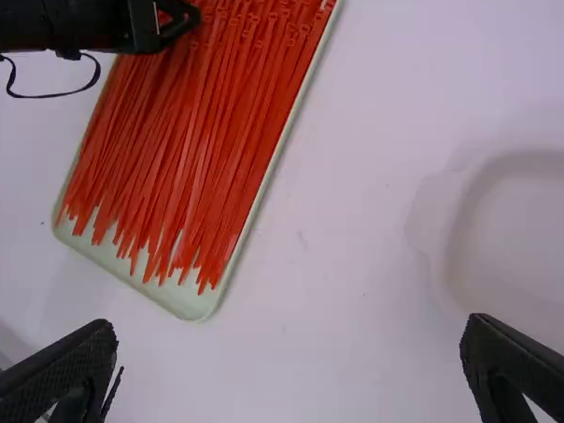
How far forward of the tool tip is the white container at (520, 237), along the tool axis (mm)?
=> 162 mm.
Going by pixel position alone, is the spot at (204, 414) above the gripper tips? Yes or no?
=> No.
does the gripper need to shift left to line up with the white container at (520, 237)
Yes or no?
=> no
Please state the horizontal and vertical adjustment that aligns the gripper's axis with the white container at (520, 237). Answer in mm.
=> Right by 171 mm / down by 68 mm.
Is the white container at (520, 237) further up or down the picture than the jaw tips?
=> Up.
